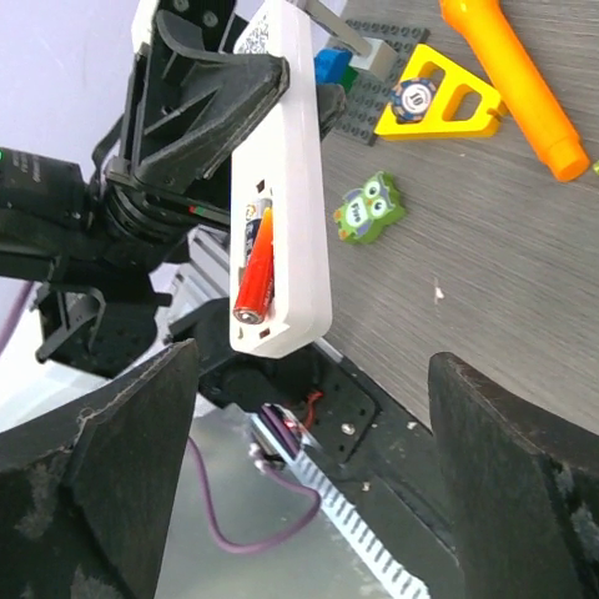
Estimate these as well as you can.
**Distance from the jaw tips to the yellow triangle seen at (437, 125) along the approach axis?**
Approximately 35 centimetres.

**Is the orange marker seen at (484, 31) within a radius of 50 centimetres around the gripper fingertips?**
Yes.

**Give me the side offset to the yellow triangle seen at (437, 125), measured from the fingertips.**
Right 11 centimetres.

